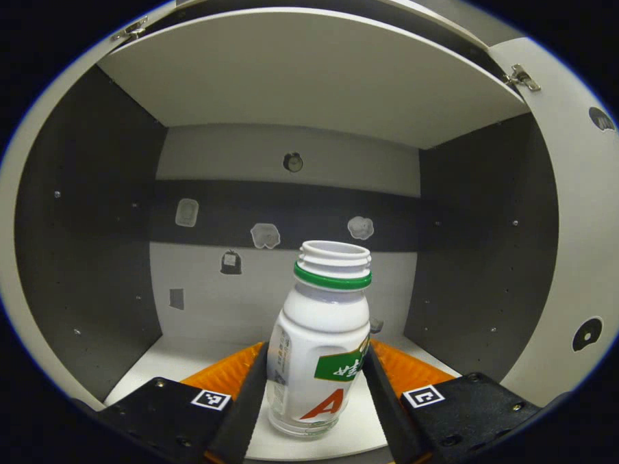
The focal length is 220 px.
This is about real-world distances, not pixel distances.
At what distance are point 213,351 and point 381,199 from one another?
1.388 feet

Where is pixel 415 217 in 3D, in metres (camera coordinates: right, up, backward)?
(0.200, 0.032, -0.377)

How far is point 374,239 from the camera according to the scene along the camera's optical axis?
36.2cm

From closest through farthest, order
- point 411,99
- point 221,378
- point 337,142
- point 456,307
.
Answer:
point 221,378
point 411,99
point 456,307
point 337,142

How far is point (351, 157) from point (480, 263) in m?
0.28

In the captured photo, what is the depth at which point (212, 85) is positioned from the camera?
197 mm

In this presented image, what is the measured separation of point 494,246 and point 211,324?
0.46 meters

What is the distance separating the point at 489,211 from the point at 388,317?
291mm

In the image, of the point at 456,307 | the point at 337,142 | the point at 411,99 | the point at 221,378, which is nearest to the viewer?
the point at 221,378

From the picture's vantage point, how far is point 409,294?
38.7 centimetres

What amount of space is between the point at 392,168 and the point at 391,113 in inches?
5.13

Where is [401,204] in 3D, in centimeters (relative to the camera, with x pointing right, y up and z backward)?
(16.6, 5.6, -36.9)

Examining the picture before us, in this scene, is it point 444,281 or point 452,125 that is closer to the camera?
point 452,125

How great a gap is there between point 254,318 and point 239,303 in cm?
4.0

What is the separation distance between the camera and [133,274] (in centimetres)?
24.1

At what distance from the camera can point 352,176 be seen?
0.35 meters

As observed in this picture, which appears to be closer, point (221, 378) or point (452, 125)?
point (221, 378)

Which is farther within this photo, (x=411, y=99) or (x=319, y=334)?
(x=411, y=99)

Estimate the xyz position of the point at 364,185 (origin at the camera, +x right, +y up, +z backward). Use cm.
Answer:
(9.3, 9.1, -35.6)

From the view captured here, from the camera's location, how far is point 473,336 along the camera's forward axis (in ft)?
0.69

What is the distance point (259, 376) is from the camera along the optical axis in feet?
0.31

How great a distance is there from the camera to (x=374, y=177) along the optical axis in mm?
359

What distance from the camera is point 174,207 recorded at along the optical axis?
303 mm
